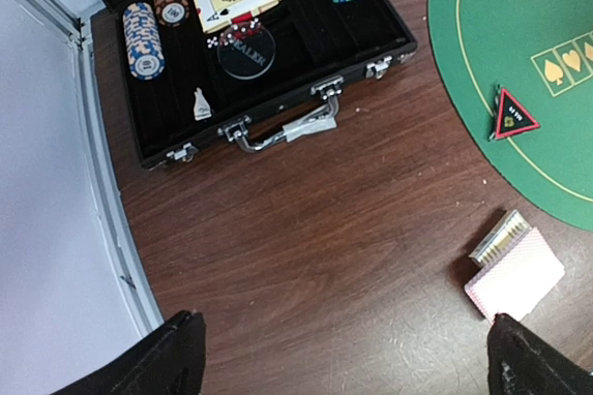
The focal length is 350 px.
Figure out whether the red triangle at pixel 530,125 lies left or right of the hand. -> right
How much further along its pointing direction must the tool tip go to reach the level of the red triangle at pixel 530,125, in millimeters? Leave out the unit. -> 267
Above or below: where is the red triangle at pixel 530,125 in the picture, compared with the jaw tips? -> above
